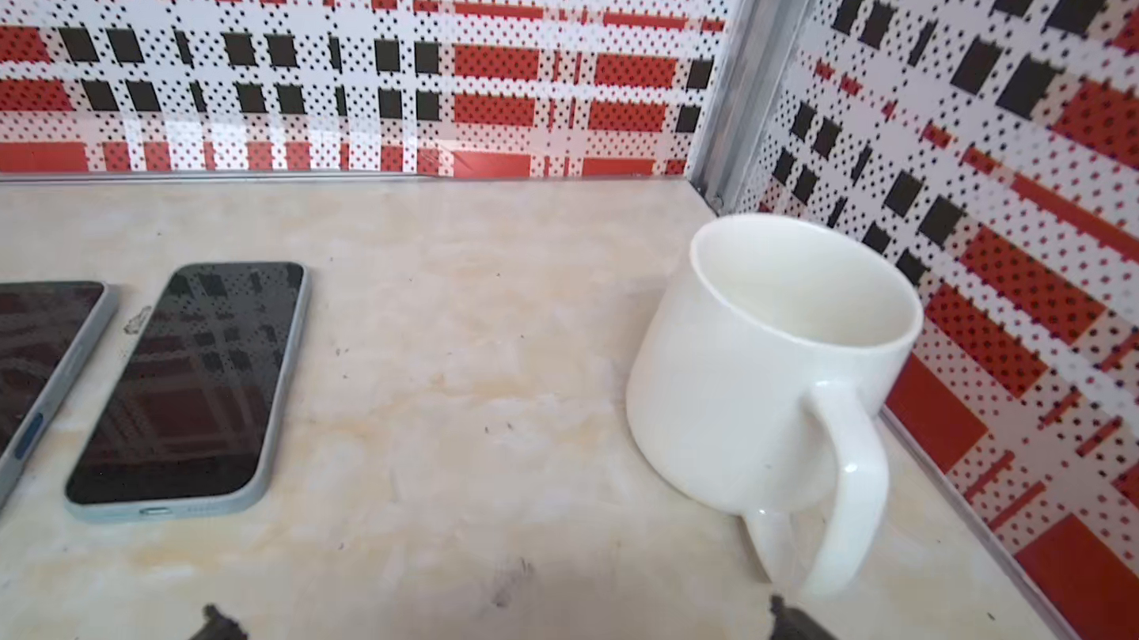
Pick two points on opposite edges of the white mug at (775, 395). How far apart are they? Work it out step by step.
Real size: about 11.4 cm
Edge pixels: (729, 512), (840, 234)
Apparent size = sqrt((840 - 729)^2 + (512 - 234)^2) = 299 px
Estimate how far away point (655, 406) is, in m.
0.22
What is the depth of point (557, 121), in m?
0.45
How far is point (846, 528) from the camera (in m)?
0.16
